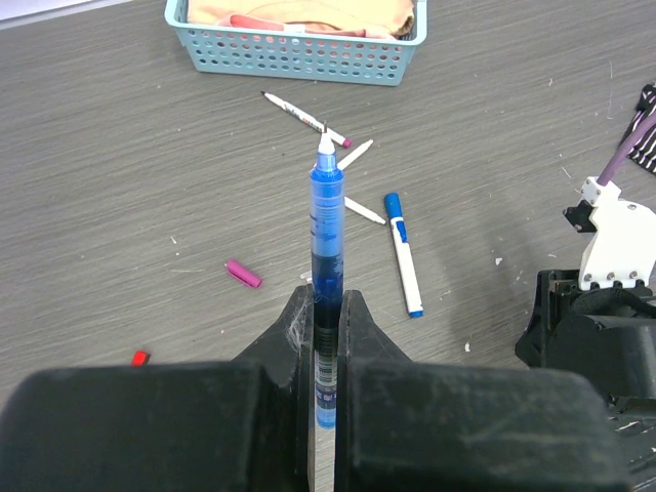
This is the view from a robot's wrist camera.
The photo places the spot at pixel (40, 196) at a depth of 464 mm.
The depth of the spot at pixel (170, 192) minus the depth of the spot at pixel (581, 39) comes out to -92 mm.
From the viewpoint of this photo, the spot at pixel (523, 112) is 520 mm away.
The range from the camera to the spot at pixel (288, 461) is 67 mm.
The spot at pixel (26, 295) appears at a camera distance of 428 mm.
